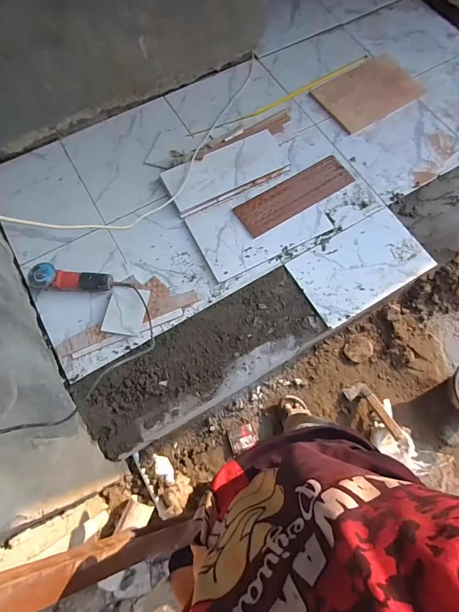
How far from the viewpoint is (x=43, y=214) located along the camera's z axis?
135.6cm

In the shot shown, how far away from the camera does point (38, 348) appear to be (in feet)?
3.56

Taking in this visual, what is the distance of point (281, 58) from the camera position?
1.72 meters

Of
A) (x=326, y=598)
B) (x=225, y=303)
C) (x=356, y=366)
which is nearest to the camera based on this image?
(x=326, y=598)

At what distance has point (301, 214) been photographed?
4.363 feet

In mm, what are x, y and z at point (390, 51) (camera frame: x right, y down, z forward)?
(870, -1372, 1743)

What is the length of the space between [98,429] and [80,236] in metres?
0.72

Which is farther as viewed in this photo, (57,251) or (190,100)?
(190,100)

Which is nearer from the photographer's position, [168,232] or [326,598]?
[326,598]

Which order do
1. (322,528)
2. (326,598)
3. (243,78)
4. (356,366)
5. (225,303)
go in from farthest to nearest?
(243,78) → (356,366) → (225,303) → (322,528) → (326,598)

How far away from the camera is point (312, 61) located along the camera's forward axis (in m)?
1.67

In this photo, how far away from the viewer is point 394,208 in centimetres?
135.3

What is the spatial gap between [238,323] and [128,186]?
740mm

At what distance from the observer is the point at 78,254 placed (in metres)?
1.35

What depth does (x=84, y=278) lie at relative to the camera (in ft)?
4.08

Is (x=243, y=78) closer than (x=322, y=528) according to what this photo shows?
No

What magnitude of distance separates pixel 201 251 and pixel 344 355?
2.411ft

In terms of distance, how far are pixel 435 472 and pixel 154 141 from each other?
5.789ft

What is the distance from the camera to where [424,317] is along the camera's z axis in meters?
1.46

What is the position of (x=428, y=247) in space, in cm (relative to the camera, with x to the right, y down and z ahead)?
(85.6, -25.2, 141.0)

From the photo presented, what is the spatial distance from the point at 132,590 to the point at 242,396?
721 mm

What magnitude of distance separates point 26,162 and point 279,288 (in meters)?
1.23

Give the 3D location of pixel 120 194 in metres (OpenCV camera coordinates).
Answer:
(-0.442, -0.456, 1.405)
